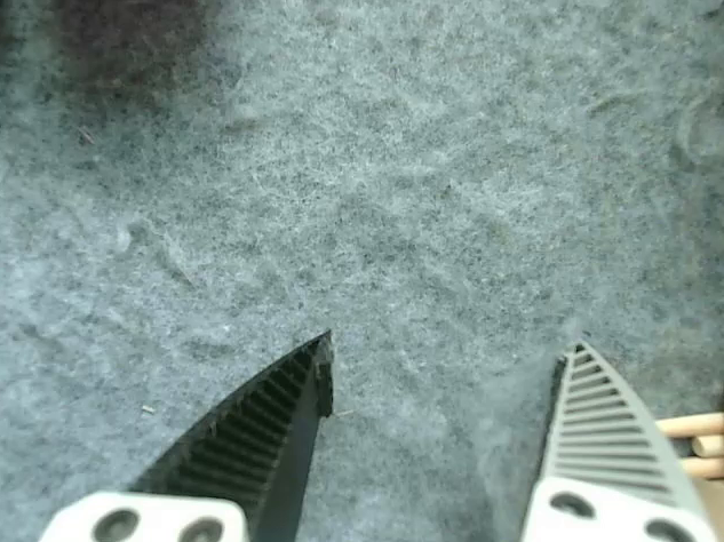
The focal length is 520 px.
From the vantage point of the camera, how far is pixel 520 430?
137mm

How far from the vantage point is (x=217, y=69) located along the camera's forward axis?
0.462 ft

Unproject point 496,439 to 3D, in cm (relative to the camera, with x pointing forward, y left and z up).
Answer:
(13.6, -3.6, -4.4)

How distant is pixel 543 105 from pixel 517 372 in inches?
2.96

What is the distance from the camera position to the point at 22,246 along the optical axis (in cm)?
13.2

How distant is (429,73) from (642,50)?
2.51 inches

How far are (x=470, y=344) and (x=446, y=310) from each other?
1.1cm

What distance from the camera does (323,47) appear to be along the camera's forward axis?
14.4 centimetres

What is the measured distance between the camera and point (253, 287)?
136mm

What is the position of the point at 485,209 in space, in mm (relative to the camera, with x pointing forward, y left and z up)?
(143, -34, 17)

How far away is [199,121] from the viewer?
0.14 m

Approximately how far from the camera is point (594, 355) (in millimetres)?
120

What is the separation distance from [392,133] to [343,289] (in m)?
0.05

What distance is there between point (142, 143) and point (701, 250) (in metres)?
0.16

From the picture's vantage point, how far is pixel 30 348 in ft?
0.43

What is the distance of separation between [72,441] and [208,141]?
84 millimetres

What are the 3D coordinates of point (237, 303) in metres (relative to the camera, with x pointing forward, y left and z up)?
(0.135, 0.033, -0.009)

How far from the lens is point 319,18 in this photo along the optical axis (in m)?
0.14

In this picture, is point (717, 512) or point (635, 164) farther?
point (635, 164)
